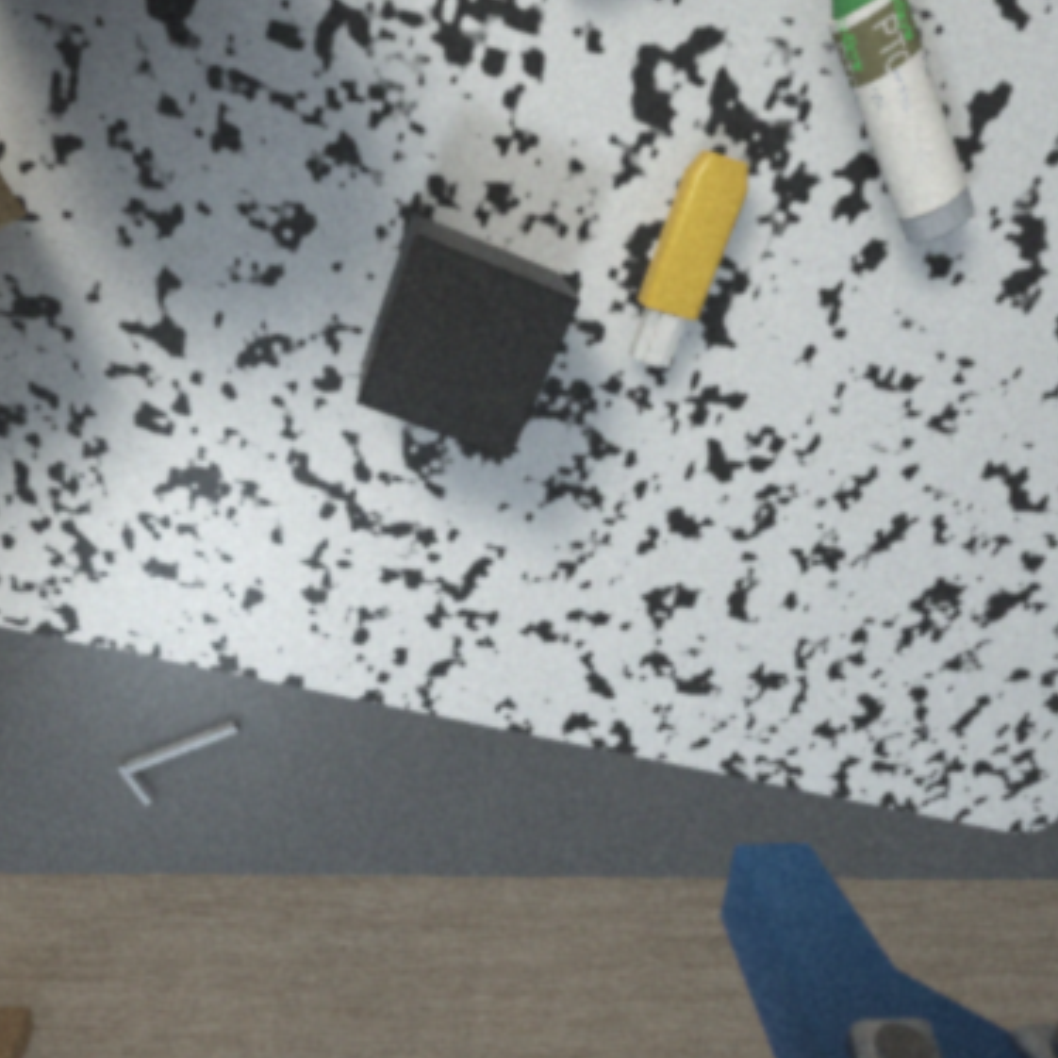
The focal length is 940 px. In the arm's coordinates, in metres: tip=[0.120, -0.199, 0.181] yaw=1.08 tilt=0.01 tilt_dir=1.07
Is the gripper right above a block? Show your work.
Block: pixel (465, 338)
Spot straight below the gripper: (372, 374)
Gap right in the picture ≈ 0.026 m
Gap up in the picture ≈ 0.022 m
Picture right, in the arm's axes = (cos(yaw), sin(yaw)) = (cos(1.08), sin(1.08)) = (0.471, 0.882)
Picture up, in the arm's axes = (-sin(yaw), cos(yaw)) = (-0.882, 0.471)
Move = gap right × picture right + gap up × picture up = 0.026 × (0.471, 0.882) + 0.022 × (-0.882, 0.471) = (-0.007, 0.033) m
Target = tip + move = (0.120, -0.199) + (-0.007, 0.033) = (0.113, -0.166) m
Length of the move = √((-0.007)² + 0.033²) = 0.034 m
Lined up (within 0.02 m)? 0.034 ≥ 0.02, so no
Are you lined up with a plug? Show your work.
Plug: pixel (688, 253)
Spot straight below the gripper: (372, 374)
Gap right in the picture ≈ 0.091 m
Gap up in the picture ≈ 0.036 m
Picture right, in the arm's axes = (cos(yaw), sin(yaw)) = (cos(1.08), sin(1.08)) = (0.471, 0.882)
Picture up, in the arm's axes = (-sin(yaw), cos(yaw)) = (-0.882, 0.471)
Move = gap right × picture right + gap up × picture up = 0.091 × (0.471, 0.882) + 0.036 × (-0.882, 0.471) = (0.011, 0.097) m
Target = tip + move = (0.120, -0.199) + (0.011, 0.097) = (0.131, -0.102) m
Length of the move = √(0.011² + 0.097²) = 0.098 m
Lined up (within 0.02 m)? 0.098 ≥ 0.02, so no
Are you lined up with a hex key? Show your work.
Hex key: pixel (168, 753)
Spot straight below the gripper: (372, 374)
Gap right in the picture ≈ -0.084 m
Gap up in the picture ≈ -0.144 m
Picture right, in the arm's axes = (cos(yaw), sin(yaw)) = (cos(1.08), sin(1.08)) = (0.471, 0.882)
Picture up, in the arm's axes = (-sin(yaw), cos(yaw)) = (-0.882, 0.471)
Move = gap right × picture right + gap up × picture up = -0.084 × (0.471, 0.882) + (-0.144) × (-0.882, 0.471) = (0.087, -0.142) m
Target = tip + move = (0.120, -0.199) + (0.087, -0.142) = (0.207, -0.341) m
Length of the move = √(0.087² + (-0.142)²) = 0.167 m
Lined up (within 0.02 m)? 0.167 ≥ 0.02, so no
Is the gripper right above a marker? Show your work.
Marker: pixel (898, 106)
Spot straight below the gripper: (372, 374)
Gap right in the picture ≈ 0.139 m
Gap up in the picture ≈ 0.072 m
Picture right, in the arm's axes = (cos(yaw), sin(yaw)) = (cos(1.08), sin(1.08)) = (0.471, 0.882)
Picture up, in the arm's axes = (-sin(yaw), cos(yaw)) = (-0.882, 0.471)
Move = gap right × picture right + gap up × picture up = 0.139 × (0.471, 0.882) + 0.072 × (-0.882, 0.471) = (0.002, 0.157) m
Target = tip + move = (0.120, -0.199) + (0.002, 0.157) = (0.122, -0.042) m
Length of the move = √(0.002² + 0.157²) = 0.157 m
Lined up (within 0.02 m)? 0.157 ≥ 0.02, so no
